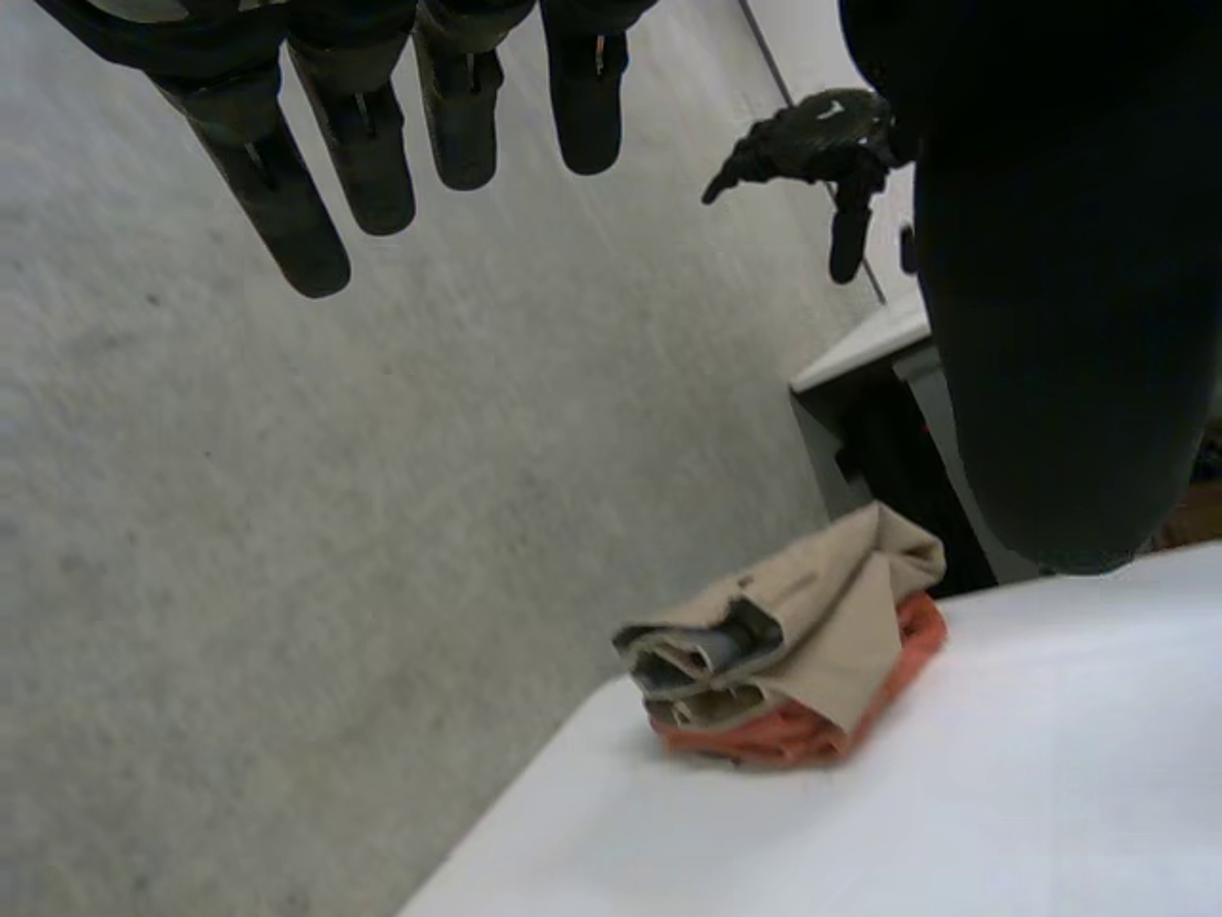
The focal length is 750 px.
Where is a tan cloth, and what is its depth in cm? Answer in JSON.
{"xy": [816, 606], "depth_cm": 56.0}
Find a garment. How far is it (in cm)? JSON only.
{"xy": [791, 734], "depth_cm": 56.0}
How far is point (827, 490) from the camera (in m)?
1.727
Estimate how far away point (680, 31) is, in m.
1.952
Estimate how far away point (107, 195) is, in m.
0.683
